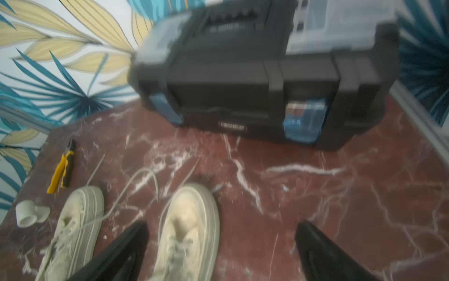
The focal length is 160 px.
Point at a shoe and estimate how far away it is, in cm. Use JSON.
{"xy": [69, 252], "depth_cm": 31.8}
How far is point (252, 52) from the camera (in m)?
0.204
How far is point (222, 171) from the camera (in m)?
0.342
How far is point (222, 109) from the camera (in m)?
0.268
